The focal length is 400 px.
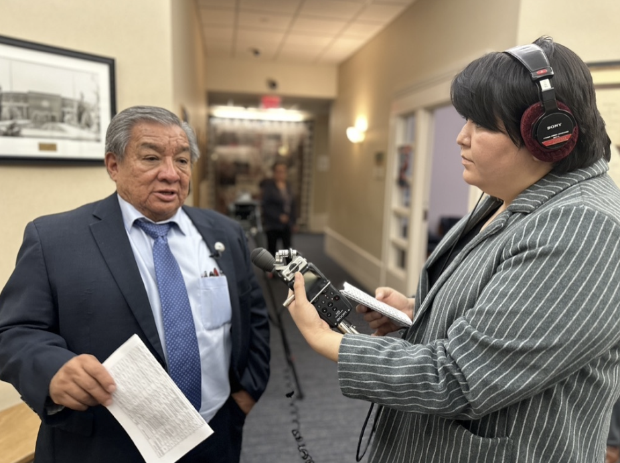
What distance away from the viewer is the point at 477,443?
741mm

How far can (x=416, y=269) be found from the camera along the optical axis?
4156mm

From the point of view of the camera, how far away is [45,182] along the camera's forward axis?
1.76 metres

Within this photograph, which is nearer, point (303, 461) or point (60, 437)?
point (60, 437)

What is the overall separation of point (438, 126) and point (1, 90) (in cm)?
509

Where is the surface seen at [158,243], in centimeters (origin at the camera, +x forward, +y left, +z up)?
(116, 43, -3)

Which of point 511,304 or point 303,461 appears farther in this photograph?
point 303,461

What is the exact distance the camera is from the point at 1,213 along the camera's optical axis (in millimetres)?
1635

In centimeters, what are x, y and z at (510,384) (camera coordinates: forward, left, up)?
(64, -32, -24)

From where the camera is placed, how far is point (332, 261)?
6.91 m

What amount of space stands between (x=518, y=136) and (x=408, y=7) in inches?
162

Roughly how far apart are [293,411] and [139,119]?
2114 mm

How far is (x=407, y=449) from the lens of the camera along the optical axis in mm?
897

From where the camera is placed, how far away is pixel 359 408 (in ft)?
8.78

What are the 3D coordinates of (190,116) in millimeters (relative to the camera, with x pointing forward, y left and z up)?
(3258, 964, 931)

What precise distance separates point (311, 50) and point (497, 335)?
5901 millimetres

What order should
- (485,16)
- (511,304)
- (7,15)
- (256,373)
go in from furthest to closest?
1. (485,16)
2. (7,15)
3. (256,373)
4. (511,304)

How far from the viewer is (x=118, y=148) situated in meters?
1.11

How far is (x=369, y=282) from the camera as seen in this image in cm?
538

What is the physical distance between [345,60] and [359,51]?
0.68 meters

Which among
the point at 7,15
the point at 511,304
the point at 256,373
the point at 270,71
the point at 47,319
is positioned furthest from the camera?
the point at 270,71

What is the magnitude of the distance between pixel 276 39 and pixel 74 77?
4.07 m

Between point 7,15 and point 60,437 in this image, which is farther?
point 7,15
